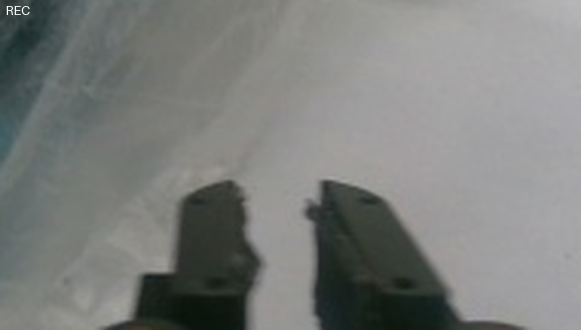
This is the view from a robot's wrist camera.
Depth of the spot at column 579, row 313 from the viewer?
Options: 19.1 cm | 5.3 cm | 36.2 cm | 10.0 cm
19.1 cm
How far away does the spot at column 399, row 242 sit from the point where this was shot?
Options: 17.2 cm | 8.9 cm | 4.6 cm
8.9 cm
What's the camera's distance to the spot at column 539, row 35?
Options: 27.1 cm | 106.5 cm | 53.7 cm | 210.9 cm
27.1 cm
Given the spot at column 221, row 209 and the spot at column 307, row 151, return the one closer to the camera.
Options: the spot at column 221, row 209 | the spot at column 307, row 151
the spot at column 221, row 209
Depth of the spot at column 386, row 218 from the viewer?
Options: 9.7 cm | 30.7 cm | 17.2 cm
9.7 cm
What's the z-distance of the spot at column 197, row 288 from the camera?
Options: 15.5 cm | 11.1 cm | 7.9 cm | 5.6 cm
7.9 cm
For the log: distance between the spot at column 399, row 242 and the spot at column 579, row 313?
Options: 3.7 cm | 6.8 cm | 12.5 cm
12.5 cm
